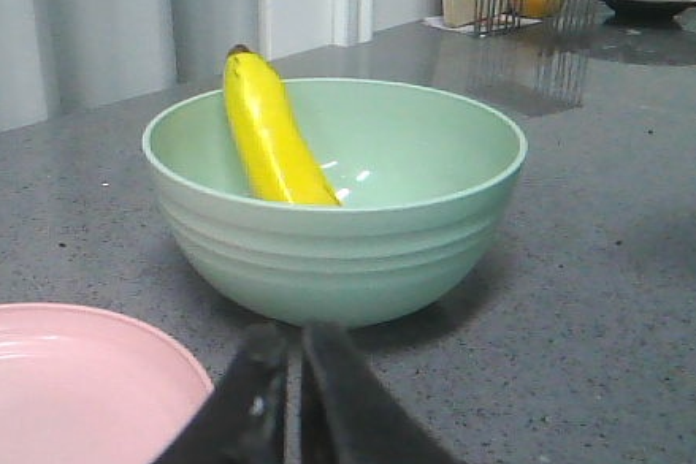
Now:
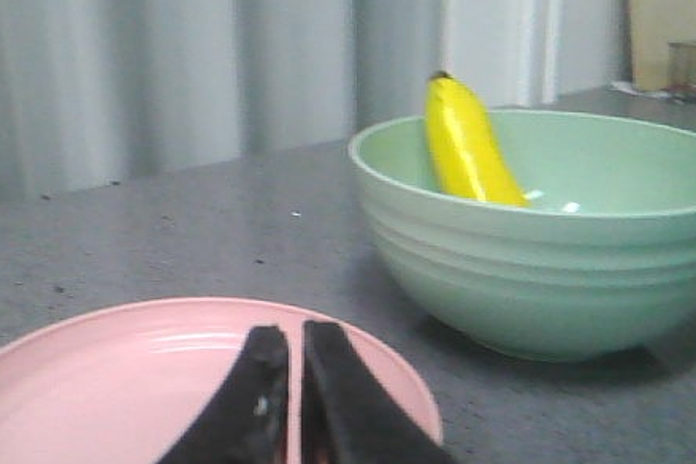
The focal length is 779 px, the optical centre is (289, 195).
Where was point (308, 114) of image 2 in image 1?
[121, 67]
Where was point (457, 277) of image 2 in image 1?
[245, 273]
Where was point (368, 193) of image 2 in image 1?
[155, 189]
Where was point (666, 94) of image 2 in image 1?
[472, 27]
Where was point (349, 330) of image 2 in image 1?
[142, 331]
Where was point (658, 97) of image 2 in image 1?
[465, 31]
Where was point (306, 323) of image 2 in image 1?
moved
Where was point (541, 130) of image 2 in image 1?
[338, 96]
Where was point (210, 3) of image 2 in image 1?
out of view
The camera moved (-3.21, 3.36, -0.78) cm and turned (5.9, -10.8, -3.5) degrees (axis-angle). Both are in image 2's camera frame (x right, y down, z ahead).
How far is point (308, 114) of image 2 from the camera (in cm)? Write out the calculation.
Match in image 1: (121, 67)
Lens distortion: small
Corrected for the turn = (121, 67) rotated by (-5.9, 10.8, 3.5) degrees = (277, 145)
Parallax in x = 277 - 308 = -31 px
Pixels from centre = 277 - 289 = -12 px
Depth = (focal length * move right - pixels from centre * move ahead) / parallax = (779 * (-3.21) - (-12) * (-0.78)) / (-31) = (-2500.59 - 9.36) / (-31) = -2509.95 / (-31) = 81.0 cm
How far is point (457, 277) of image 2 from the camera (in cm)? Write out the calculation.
Match in image 1: (245, 273)
Lens distortion: small
Corrected for the turn = (245, 273) rotated by (-5.9, 10.8, 3.5) degrees = (386, 358)
Parallax in y = 358 - 277 = 81 px
Pixels from centre = 358 - 195 = 163 px
Depth = (focal length * move down - pixels from centre * move ahead) / parallax = (779 * 3.36 - 163 * (-0.78)) / 81 = (2617.44 - (-127.14)) / 81 = 2744.58 / 81 = 33.9 cm
